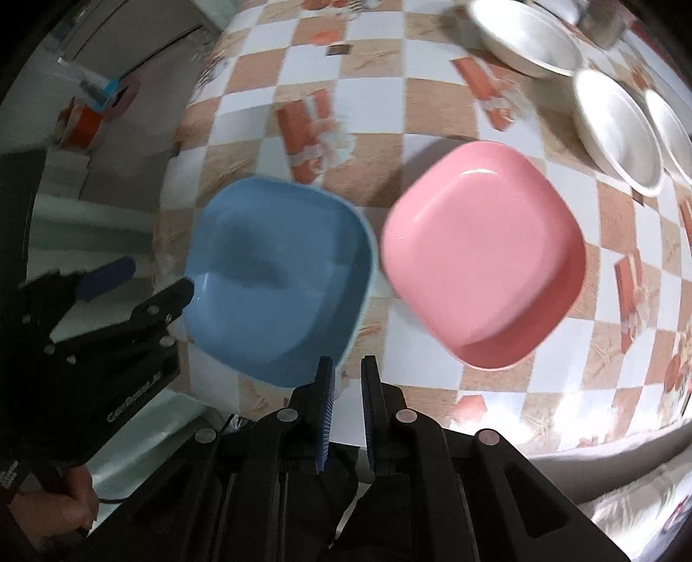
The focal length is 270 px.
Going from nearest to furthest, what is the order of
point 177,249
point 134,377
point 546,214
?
point 134,377 → point 546,214 → point 177,249

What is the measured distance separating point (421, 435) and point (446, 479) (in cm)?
1.7

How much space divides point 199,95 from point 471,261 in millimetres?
330

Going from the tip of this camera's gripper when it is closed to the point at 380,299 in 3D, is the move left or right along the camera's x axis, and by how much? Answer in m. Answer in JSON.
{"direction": "right", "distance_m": 0.022}

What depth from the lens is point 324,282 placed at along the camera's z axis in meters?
0.191

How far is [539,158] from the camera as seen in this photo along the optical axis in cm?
15.7

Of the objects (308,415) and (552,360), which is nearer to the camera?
(308,415)

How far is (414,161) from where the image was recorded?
17.9cm

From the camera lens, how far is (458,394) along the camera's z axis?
18.3 cm

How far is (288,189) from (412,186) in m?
0.085

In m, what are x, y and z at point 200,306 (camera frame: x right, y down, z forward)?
(-0.121, 0.009, 0.192)

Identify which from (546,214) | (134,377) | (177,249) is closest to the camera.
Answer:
(134,377)

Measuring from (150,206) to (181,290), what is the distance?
32.27 inches

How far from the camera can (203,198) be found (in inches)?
8.27

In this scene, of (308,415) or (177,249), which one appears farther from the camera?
(177,249)

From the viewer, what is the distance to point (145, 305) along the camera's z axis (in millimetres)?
105

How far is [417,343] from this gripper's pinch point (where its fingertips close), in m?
0.076

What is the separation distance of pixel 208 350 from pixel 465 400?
203 millimetres

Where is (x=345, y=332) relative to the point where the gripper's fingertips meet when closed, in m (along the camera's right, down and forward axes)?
(-0.003, -0.012, 0.047)

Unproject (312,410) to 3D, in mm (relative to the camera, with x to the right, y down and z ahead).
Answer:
(-12, 37, 81)

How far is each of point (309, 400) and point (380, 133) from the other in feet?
0.636

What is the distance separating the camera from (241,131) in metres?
0.201

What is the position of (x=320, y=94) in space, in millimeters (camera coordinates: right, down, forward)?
(-25, -179, 188)

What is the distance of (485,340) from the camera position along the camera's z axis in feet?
0.575

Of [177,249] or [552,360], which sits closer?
[552,360]

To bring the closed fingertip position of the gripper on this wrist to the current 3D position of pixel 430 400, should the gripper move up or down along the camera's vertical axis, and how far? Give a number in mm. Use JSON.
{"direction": "down", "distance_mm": 44}

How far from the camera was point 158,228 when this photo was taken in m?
0.221
